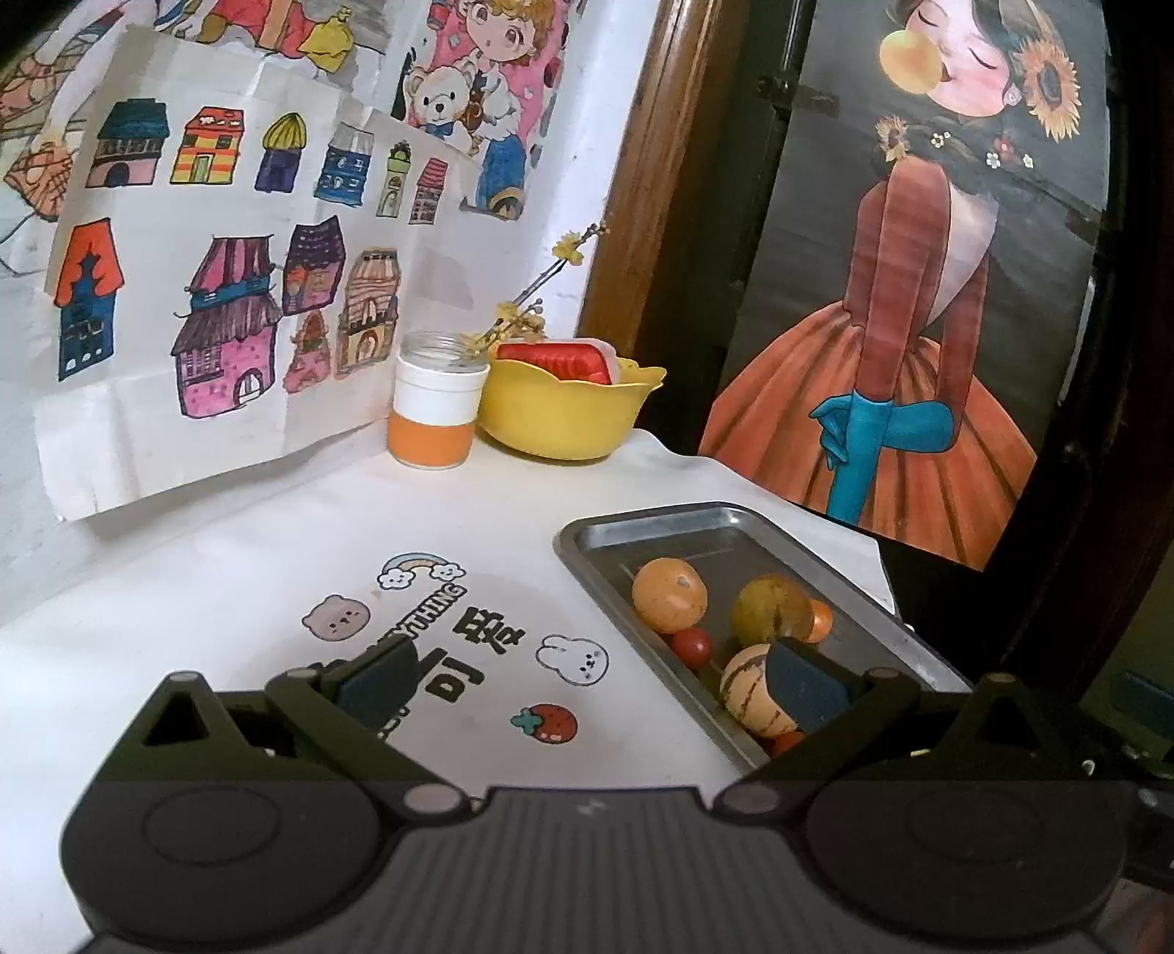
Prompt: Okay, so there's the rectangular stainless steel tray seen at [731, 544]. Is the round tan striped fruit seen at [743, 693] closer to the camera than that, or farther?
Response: closer

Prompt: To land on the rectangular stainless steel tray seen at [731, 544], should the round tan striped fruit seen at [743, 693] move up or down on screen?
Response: up

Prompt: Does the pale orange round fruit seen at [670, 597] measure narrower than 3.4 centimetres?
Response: no

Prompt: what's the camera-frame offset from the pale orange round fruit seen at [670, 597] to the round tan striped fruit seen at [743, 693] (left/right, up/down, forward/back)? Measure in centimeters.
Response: right 2.9 centimetres, down 4.0 centimetres and back 6.5 centimetres

